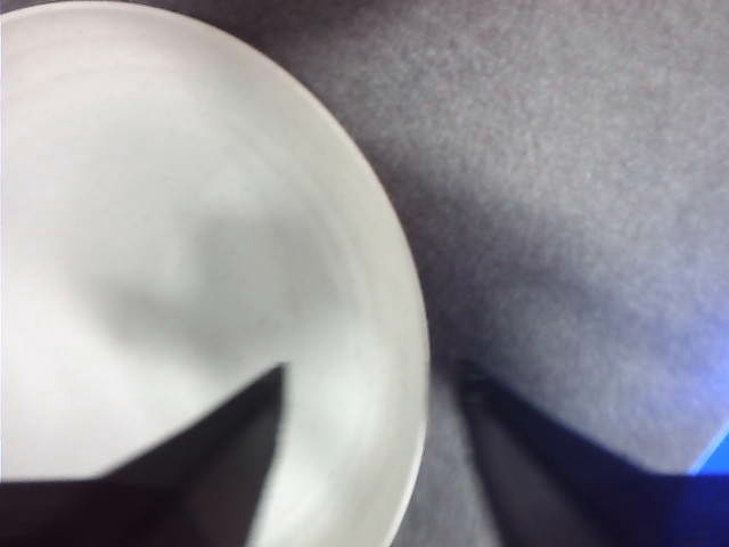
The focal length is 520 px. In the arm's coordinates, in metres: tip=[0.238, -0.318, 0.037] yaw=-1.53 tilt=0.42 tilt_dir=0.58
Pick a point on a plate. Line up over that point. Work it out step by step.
Plate: pixel (172, 262)
Spot straight below the gripper: (383, 370)
Error right in the picture ~ -0.065 m
Error up in the picture ~ 0.031 m
Picture right, in the arm's axes = (cos(yaw), sin(yaw)) = (cos(-1.53), sin(-1.53)) = (0.041, -0.999)
Picture up, in the arm's axes = (-sin(yaw), cos(yaw)) = (0.999, 0.041)
Move = error right * picture right + error up * picture up = -0.065 * (0.041, -0.999) + 0.031 * (0.999, 0.041) = (0.028, 0.066) m
Goal = tip + move = (0.238, -0.318) + (0.028, 0.066) = (0.266, -0.252) m
Length of the move = sqrt(0.028**2 + 0.066**2) = 0.072 m
Lined up before moving (within 0.02 m)? 0.072 >= 0.02, so no
